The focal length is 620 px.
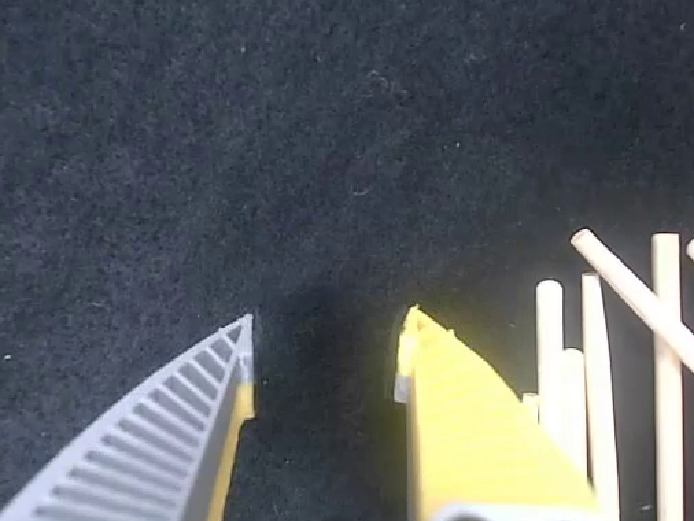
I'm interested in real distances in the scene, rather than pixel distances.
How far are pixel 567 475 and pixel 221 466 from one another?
0.174 feet

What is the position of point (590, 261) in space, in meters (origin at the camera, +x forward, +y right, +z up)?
(0.150, 0.057, 0.000)

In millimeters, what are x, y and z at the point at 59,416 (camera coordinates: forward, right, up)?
(141, -65, -35)

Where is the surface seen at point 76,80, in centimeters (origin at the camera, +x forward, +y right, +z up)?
(13.5, -6.0, 4.0)

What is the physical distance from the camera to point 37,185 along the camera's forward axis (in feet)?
0.448

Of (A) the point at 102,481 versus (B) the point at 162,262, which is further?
(B) the point at 162,262

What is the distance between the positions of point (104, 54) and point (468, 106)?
83 mm

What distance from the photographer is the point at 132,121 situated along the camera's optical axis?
0.450 feet

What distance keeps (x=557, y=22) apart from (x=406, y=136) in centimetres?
4.3

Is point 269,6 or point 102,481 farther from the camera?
point 269,6

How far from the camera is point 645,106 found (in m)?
0.148

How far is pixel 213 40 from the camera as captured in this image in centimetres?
13.8

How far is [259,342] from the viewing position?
0.473ft

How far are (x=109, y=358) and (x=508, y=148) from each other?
10.4 cm

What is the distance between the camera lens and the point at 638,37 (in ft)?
0.481

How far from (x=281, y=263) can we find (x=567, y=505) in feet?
0.264

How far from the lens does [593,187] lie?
0.487 feet

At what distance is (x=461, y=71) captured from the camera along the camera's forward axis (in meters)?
0.143

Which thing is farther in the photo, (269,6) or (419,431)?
(269,6)

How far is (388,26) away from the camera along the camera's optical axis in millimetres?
141

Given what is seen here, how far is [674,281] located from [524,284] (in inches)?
1.41
